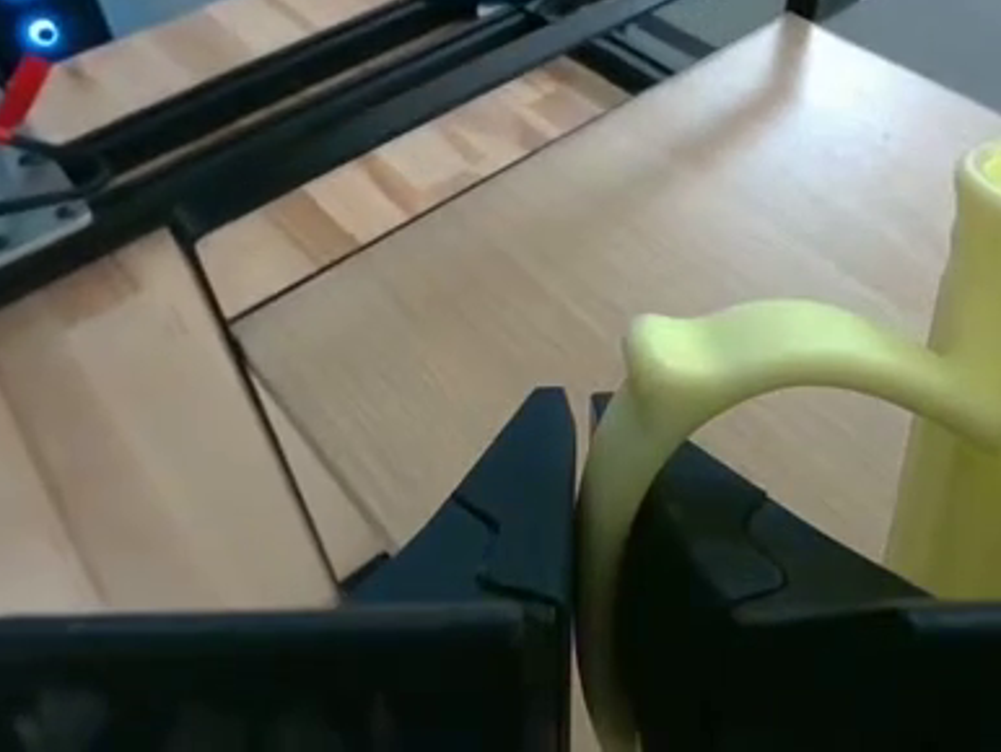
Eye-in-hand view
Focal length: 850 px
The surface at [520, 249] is 0.0 centimeters above the tabletop.
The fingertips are 4.9 centimeters off the tabletop.
